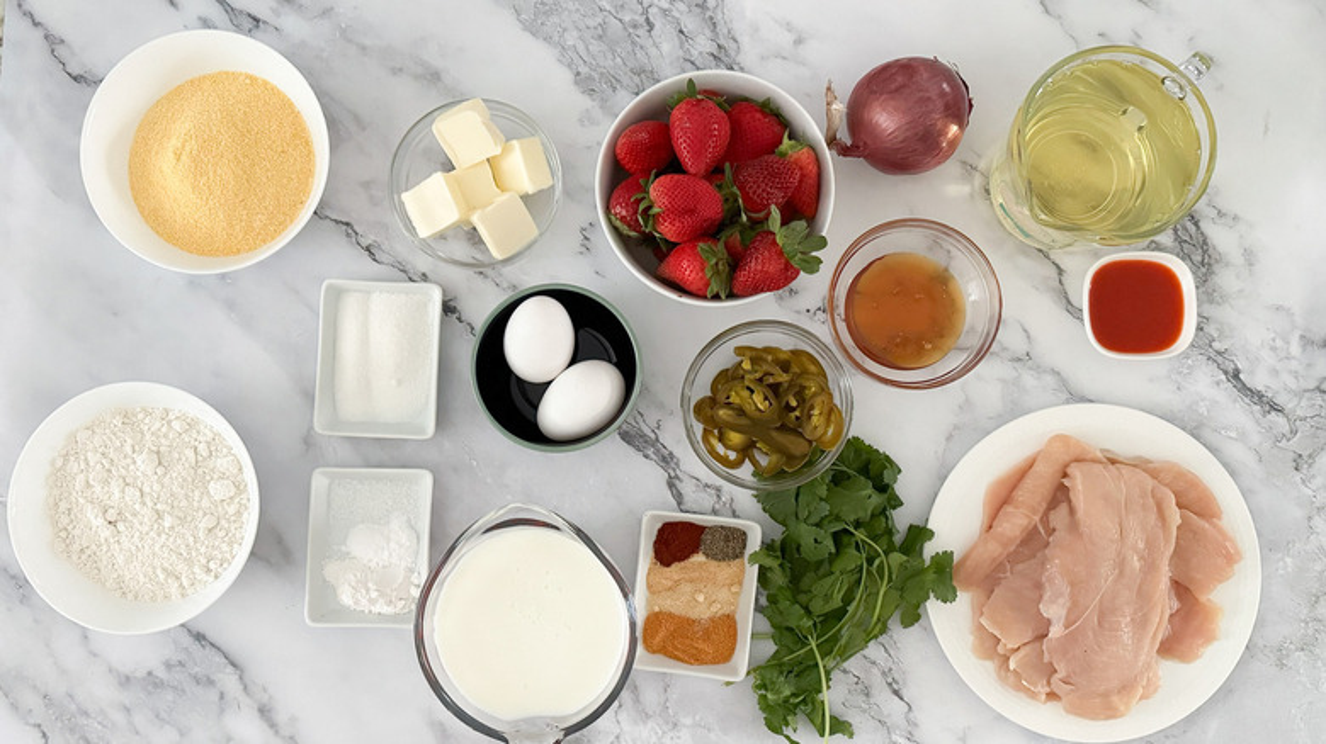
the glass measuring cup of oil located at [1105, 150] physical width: 12.4 cm
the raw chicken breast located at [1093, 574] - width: 17.3 cm
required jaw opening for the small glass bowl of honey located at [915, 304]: 10.8 cm
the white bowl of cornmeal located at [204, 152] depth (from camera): 78.4 cm
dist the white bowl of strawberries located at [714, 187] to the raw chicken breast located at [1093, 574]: 34.9 cm
